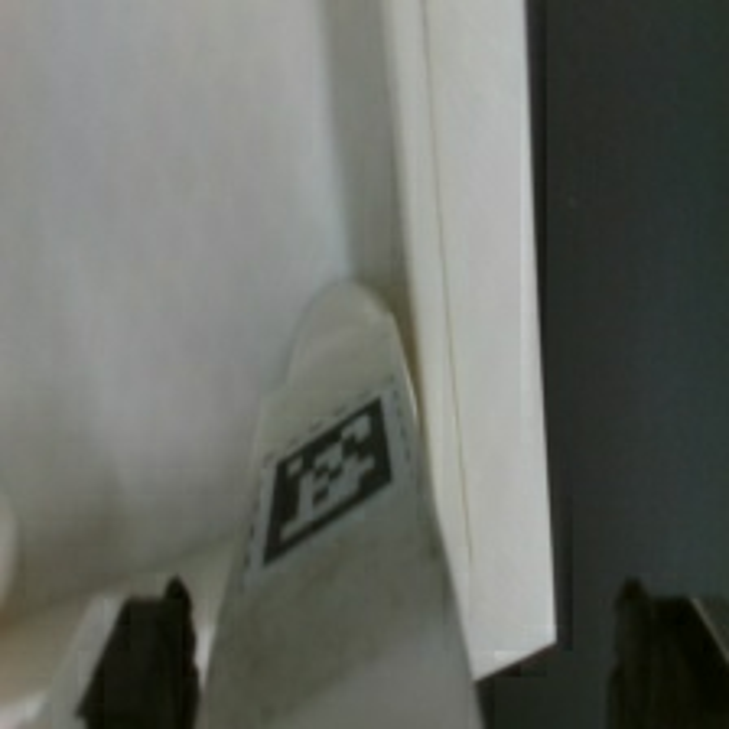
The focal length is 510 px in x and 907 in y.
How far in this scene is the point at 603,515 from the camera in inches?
6.42

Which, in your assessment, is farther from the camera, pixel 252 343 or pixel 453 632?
pixel 252 343

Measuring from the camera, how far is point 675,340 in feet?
0.506

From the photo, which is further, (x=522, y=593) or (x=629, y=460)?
(x=629, y=460)

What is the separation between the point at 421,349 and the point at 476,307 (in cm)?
1.4

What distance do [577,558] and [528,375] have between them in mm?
63

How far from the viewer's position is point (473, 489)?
0.125 metres

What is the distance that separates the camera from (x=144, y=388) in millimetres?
139

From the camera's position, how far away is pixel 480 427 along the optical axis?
0.122 m

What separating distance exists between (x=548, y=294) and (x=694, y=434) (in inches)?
2.21

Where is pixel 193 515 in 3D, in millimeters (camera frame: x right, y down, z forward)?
(-50, 25, 146)

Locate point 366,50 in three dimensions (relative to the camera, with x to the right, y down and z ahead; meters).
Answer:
(-0.001, -0.044, 0.129)

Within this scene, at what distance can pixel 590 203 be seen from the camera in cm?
14.5

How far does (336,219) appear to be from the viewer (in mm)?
136

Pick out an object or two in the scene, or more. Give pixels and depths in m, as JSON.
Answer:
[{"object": "leg", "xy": [327, 489], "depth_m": 0.079}]

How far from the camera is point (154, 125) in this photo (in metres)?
0.129

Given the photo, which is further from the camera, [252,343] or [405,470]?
[252,343]

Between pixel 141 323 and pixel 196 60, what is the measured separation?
41mm
